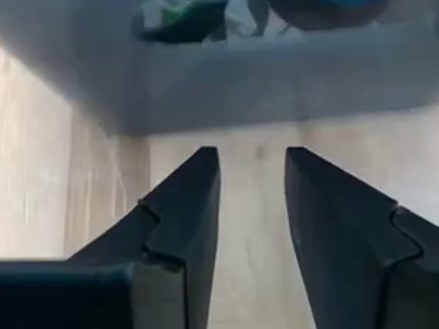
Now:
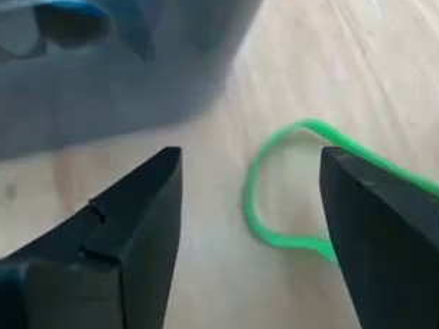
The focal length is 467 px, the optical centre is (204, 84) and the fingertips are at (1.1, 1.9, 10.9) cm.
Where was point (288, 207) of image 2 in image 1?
out of view
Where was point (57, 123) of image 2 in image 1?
[305, 98]
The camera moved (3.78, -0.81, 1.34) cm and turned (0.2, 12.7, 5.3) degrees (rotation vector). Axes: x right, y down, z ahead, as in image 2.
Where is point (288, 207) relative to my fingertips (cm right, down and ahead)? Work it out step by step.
Match in image 1: out of view, so can't triangulate
Depth ≈ 12.0 cm
Right of the camera = (x − centre x) × depth ÷ focal length = (288 − 204) × 12.0 ÷ 467 = 2.2 cm
Down from the camera = (y − centre y) × depth ÷ focal length = (207 − 84) × 12.0 ÷ 467 = 3.2 cm
Offset = (right, down, depth) − fingertips = (2.2, 3.2, 12.0) − (1.1, 1.9, 10.9) = (1.1, 1.3, 1.1) cm
Between the fingers? maybe
